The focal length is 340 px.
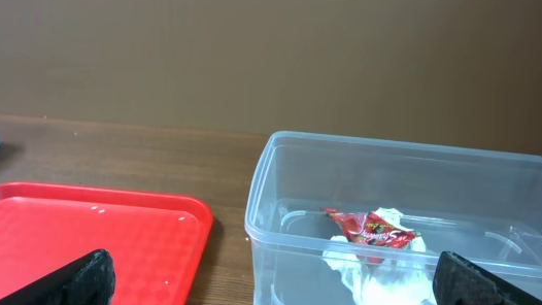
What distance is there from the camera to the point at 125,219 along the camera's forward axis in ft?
1.280

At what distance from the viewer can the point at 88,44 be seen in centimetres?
58.4

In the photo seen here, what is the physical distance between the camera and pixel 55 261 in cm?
33.2

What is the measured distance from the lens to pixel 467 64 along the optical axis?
54.1 centimetres

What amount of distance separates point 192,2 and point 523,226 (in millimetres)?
559

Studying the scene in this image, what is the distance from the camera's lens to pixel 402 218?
413 mm

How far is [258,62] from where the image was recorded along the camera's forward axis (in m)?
0.573

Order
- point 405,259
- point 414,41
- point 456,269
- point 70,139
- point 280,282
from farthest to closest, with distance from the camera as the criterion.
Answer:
point 70,139 → point 414,41 → point 280,282 → point 405,259 → point 456,269

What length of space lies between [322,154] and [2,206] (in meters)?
0.388

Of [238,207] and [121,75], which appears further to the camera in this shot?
[121,75]

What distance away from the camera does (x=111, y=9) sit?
21.77 inches

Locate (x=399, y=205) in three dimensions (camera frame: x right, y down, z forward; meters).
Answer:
(0.162, 0.067, 0.421)

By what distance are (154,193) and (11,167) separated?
229 millimetres

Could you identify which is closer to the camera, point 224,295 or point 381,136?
point 224,295

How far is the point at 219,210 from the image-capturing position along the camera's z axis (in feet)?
1.374

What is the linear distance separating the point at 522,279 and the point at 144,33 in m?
0.591

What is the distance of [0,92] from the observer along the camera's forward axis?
2.101 feet

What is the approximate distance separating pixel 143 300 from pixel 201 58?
407mm

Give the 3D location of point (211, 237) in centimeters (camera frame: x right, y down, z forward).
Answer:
(-6.6, 9.5, 37.7)

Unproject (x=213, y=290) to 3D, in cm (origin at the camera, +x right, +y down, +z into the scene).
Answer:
(-5.3, 12.7, 31.3)

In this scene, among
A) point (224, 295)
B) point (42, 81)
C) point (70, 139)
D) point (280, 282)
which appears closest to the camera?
point (280, 282)

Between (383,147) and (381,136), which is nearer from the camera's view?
(383,147)

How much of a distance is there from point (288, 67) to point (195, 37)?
0.542 ft
